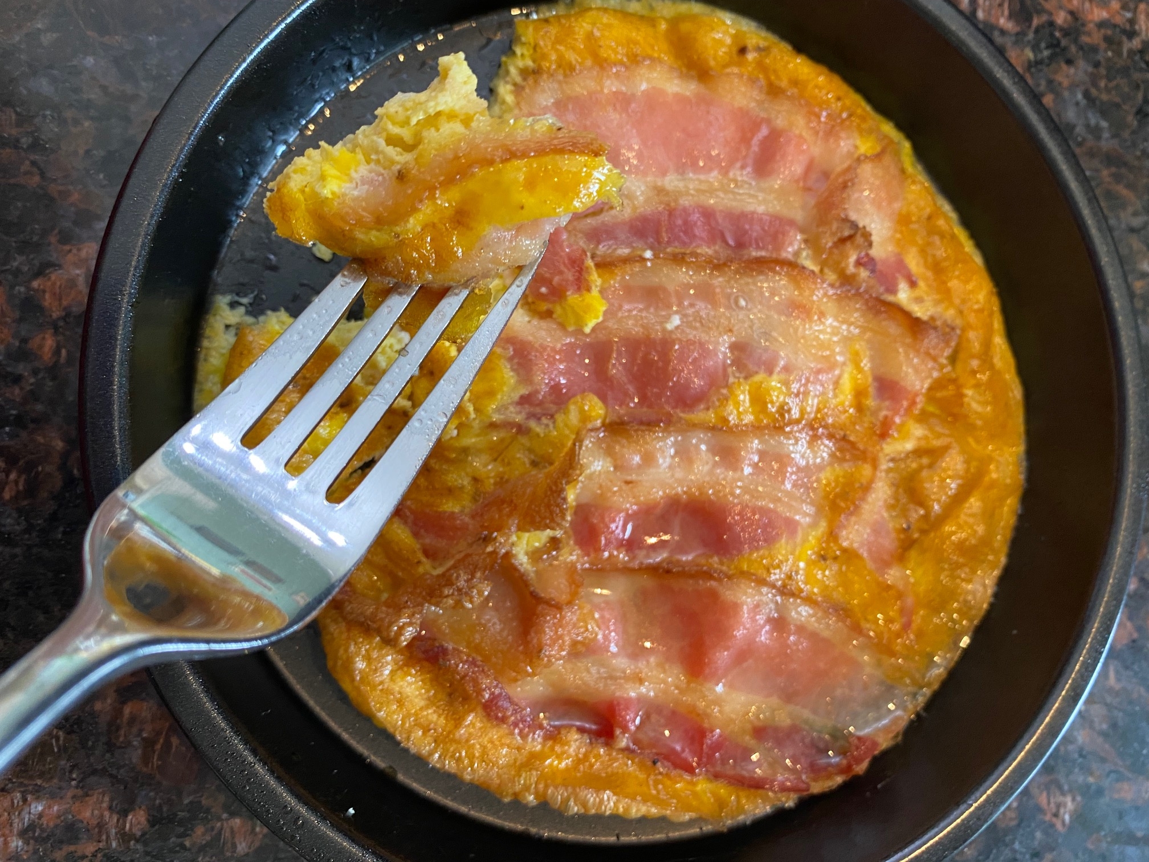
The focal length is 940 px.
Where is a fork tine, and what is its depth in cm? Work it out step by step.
Pixel: (431, 417)
Edges: (357, 521), (544, 247)
Size in the image = √((544 − 357)² + (521 − 247)²) = 332 px
True size ≈ 4.2 cm
Distance from the camera = focal length × true size ÷ size in the image = 940 × 4.2 ÷ 332 = 11.9 cm
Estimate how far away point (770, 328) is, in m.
0.15
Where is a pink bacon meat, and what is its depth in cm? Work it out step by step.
Pixel: (721, 341)
Edges: (504, 348), (948, 338)
Size in the image = √((948 − 504)² + (348 − 338)²) = 444 px
True size ≈ 7.3 cm
Distance from the camera = focal length × true size ÷ size in the image = 940 × 7.3 ÷ 444 = 15.5 cm
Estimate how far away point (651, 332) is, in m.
0.15
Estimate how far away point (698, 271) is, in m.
0.16
